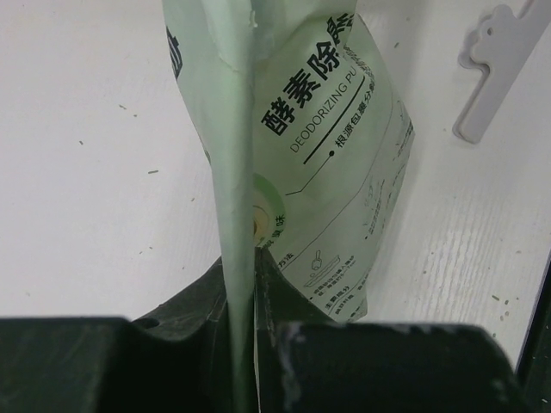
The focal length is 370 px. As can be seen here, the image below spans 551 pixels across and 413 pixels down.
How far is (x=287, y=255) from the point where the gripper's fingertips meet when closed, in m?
0.027

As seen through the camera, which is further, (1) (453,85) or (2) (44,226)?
(2) (44,226)

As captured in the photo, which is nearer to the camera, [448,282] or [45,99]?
[448,282]

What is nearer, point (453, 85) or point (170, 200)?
point (453, 85)

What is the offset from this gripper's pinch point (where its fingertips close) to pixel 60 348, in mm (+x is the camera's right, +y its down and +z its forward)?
(-9, -6, -117)

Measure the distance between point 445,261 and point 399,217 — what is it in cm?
5.0

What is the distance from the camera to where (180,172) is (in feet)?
1.185

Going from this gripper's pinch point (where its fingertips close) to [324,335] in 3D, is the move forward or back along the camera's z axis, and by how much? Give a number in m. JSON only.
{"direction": "back", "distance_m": 0.116}

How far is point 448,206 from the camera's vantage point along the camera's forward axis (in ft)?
1.004

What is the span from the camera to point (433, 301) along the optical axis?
305 millimetres

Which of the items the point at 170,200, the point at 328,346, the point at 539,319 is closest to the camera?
the point at 328,346

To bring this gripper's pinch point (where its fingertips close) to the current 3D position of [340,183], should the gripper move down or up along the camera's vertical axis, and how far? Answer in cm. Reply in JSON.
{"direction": "up", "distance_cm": 2.8}

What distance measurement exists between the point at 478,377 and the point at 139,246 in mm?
370

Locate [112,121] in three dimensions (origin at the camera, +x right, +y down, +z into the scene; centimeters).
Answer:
(-16.9, -8.8, 38.1)

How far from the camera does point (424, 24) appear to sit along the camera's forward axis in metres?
0.316

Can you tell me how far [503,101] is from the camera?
30.0cm

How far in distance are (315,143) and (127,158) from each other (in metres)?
0.279

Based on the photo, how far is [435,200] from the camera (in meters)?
0.308

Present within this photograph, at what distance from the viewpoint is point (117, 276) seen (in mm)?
372

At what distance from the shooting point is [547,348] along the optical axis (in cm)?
28.5

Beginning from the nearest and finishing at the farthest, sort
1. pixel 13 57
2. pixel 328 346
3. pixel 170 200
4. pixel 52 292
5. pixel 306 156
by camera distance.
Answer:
pixel 328 346, pixel 306 156, pixel 170 200, pixel 52 292, pixel 13 57

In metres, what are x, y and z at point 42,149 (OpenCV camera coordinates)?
(-0.256, -0.063, 0.400)

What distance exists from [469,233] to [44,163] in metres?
0.425

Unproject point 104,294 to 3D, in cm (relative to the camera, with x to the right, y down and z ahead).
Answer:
(-17.5, 9.0, 37.4)

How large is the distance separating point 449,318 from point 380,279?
0.061 metres

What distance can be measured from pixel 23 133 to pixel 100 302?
0.210m

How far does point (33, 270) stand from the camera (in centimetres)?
39.6
